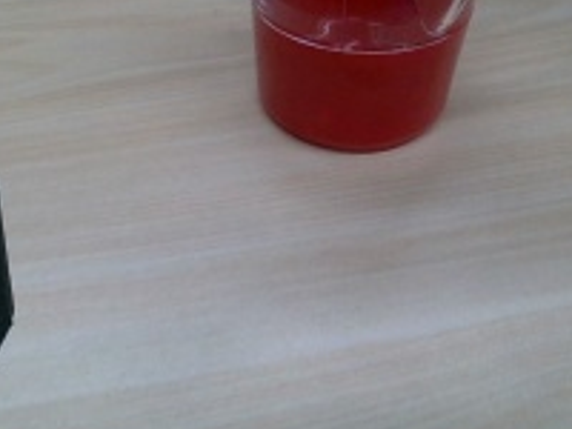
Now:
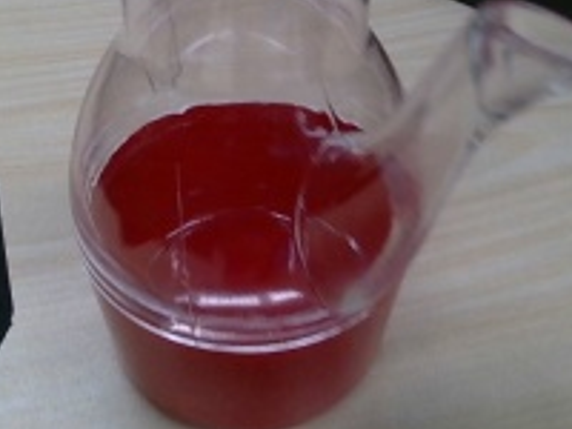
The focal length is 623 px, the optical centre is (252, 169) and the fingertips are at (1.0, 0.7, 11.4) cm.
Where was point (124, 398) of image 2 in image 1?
[272, 136]
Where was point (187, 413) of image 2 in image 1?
[317, 133]
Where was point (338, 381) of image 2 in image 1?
[420, 110]
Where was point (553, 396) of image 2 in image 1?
[565, 136]
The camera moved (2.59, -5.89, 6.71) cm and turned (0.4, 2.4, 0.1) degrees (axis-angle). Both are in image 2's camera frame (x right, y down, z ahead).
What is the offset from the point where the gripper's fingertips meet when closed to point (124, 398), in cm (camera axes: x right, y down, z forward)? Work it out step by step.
In image 1: (272, 136)
Lens distortion: small
Without the rotation = (272, 136) rotated by (-0.4, -2.4, -0.1) degrees = (246, 140)
Disparity in y = 140 - 398 = -258 px
Pixels from centre = 140 - 169 = -29 px
Depth = (focal length * move down - pixels from centre * move ahead) / disparity = (623 * (-5.89) - (-29) * 6.71) / (-258) = (-3669.47 - (-194.59)) / (-258) = -3474.88 / (-258) = 13.5 cm
Right of the camera = (x - centre x) * depth / focal length = (124 - 252) * 13.5 / 623 = -2.8 cm
Down from the camera = (y - centre y) * depth / focal length = (398 - 169) * 13.5 / 623 = 5.0 cm
From the fingertips = (right, down, depth) - fingertips = (-2.8, 5.0, 13.5) - (1.0, 0.7, 11.4) = (-3.8, 4.3, 2.1) cm
If I closed now, would that point be between the fingertips? no
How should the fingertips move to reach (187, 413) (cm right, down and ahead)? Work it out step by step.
In image 1: (317, 133)
Lens distortion: small
Without the rotation = (317, 133) rotated by (-0.4, -2.4, -0.1) degrees = (291, 137)
Disparity in y = 137 - 413 = -276 px
Pixels from centre = 137 - 169 = -32 px
Depth = (focal length * move down - pixels from centre * move ahead) / disparity = (623 * (-5.89) - (-32) * 6.71) / (-276) = (-3669.47 - (-214.72)) / (-276) = -3454.75 / (-276) = 12.5 cm
Right of the camera = (x - centre x) * depth / focal length = (187 - 252) * 12.5 / 623 = -1.3 cm
Down from the camera = (y - centre y) * depth / focal length = (413 - 169) * 12.5 / 623 = 4.9 cm
From the fingertips = (right, down, depth) - fingertips = (-1.3, 4.9, 12.5) - (1.0, 0.7, 11.4) = (-2.3, 4.2, 1.1) cm
If I closed now, would that point be between the fingertips? no
